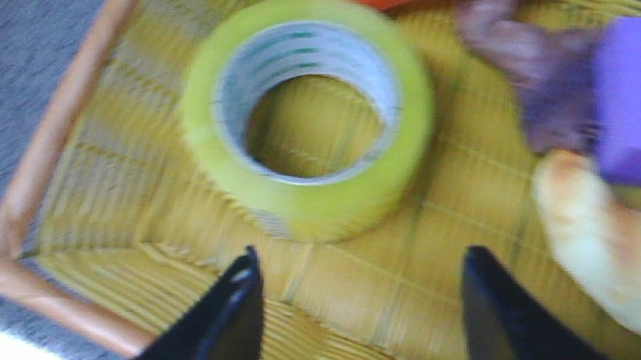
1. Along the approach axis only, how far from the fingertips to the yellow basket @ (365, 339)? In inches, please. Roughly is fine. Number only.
4
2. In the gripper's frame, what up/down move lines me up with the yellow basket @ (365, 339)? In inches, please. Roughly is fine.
down: 4
